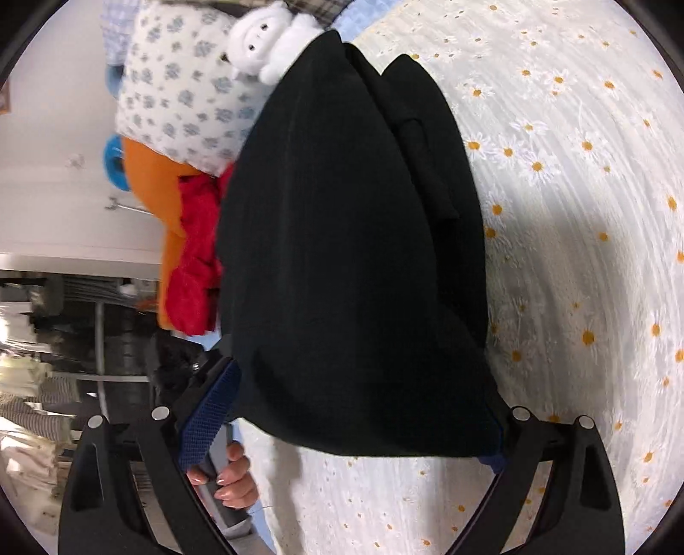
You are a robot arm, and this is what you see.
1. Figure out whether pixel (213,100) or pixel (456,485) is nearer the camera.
pixel (456,485)
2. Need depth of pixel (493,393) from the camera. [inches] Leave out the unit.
2.9
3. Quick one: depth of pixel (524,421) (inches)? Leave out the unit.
2.3
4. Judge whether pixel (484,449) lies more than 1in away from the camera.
yep
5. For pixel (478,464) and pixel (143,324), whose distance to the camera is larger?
pixel (143,324)
